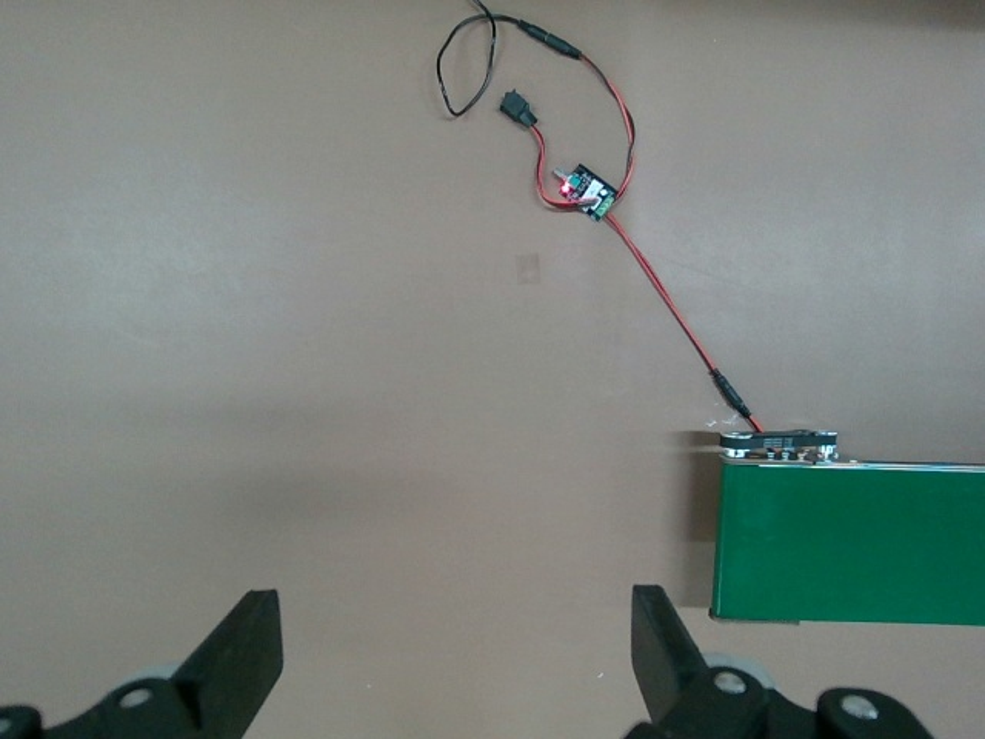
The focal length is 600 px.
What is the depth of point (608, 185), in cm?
58.2
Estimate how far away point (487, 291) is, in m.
0.599
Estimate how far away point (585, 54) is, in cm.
57.7
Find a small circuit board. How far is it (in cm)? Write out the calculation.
Location: (582, 185)
Edges: (558, 169), (608, 207)
Size in the image = sqrt((608 - 558)^2 + (207 - 169)^2) = 63 px
Physical size ≈ 6.2 cm
Distance from the camera = focal length * physical size / size in the image = 600 * 6.2 / 63 = 59.0 cm
